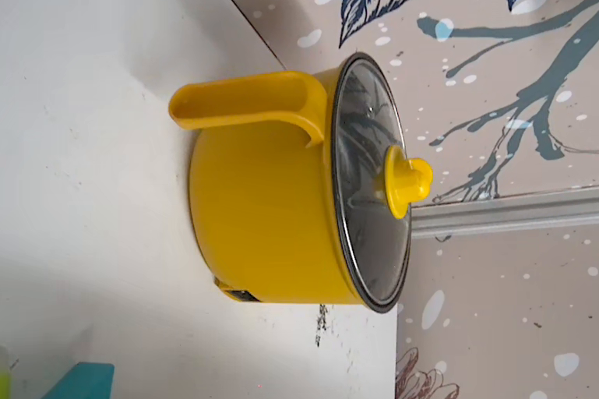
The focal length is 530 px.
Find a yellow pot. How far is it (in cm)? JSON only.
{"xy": [306, 184], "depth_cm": 32.4}
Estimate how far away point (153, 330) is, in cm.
34.9
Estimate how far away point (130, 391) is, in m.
0.33
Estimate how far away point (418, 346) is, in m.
0.87
